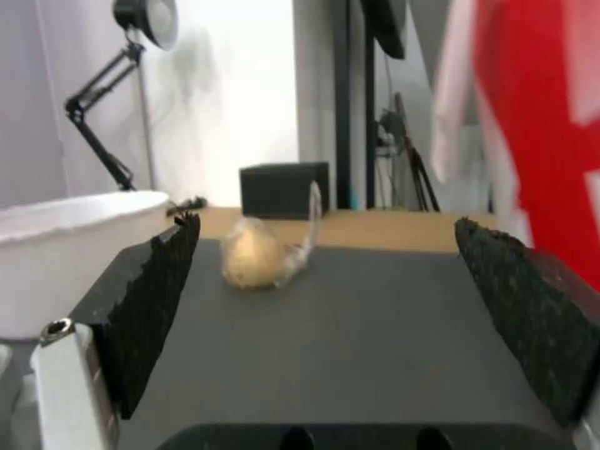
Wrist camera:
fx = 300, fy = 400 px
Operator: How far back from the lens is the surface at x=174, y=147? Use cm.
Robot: Depth: 97.3 cm.
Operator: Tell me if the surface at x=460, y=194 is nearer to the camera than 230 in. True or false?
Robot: true
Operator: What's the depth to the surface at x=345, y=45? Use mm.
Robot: That's 846 mm.
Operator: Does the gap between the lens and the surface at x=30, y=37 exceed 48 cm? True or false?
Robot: true
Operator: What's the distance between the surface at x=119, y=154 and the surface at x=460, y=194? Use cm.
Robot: Somewhere around 256.8 cm.
